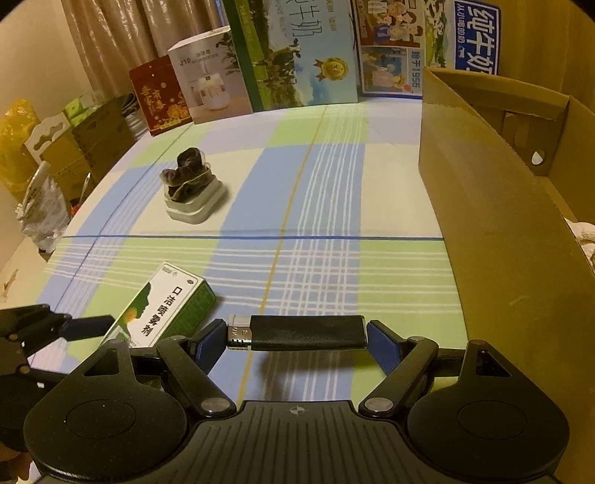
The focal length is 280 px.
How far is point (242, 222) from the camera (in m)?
0.29
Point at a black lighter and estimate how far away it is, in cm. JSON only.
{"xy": [305, 332], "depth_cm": 13.7}
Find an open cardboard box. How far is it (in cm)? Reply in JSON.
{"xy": [502, 223], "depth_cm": 11.5}
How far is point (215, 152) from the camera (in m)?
0.41
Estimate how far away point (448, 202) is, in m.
0.20
